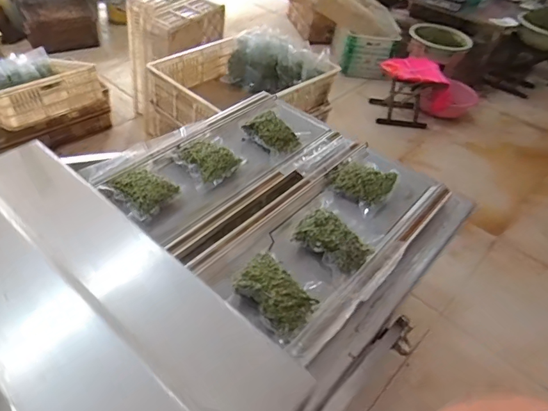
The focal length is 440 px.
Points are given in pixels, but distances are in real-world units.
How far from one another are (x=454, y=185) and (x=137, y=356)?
2351 mm

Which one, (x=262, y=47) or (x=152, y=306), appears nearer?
(x=152, y=306)

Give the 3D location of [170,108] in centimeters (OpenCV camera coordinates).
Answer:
(-38.6, -36.1, 158.8)

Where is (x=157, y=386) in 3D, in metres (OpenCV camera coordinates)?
(-0.123, 0.191, 0.449)

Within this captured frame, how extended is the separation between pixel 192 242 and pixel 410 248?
0.418 metres

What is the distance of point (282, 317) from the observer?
26.79 inches

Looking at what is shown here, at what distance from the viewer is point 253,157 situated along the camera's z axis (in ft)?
3.471

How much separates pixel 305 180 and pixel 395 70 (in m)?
1.670

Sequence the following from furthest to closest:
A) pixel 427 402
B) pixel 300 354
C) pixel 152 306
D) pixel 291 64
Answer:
pixel 291 64, pixel 427 402, pixel 300 354, pixel 152 306

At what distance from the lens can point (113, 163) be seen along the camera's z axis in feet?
2.916

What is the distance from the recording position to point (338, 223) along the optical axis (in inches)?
32.08

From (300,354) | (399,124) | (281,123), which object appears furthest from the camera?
(399,124)

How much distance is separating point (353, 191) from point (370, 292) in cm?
23.5

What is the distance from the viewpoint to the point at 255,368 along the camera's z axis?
510mm

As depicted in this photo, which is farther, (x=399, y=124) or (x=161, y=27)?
(x=399, y=124)

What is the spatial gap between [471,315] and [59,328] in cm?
163.6

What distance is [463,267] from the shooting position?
1.909 m

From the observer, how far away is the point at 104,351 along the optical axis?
0.463m

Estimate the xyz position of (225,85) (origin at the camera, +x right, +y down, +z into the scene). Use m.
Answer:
(-0.208, -0.504, 1.816)

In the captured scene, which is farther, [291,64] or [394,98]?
[394,98]

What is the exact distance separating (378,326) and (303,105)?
1119 millimetres

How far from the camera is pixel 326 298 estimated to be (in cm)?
74.2

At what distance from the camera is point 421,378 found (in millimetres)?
1546
